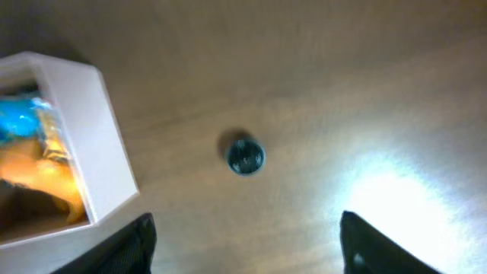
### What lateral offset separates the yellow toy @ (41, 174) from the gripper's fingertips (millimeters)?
235 mm left

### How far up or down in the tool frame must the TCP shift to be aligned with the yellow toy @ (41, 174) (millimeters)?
89 mm down

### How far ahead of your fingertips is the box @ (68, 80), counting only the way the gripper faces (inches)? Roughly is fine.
8 in

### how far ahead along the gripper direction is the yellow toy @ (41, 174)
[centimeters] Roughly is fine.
17 cm

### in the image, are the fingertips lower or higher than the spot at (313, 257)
higher

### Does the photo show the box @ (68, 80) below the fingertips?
no

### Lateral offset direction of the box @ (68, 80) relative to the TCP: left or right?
left

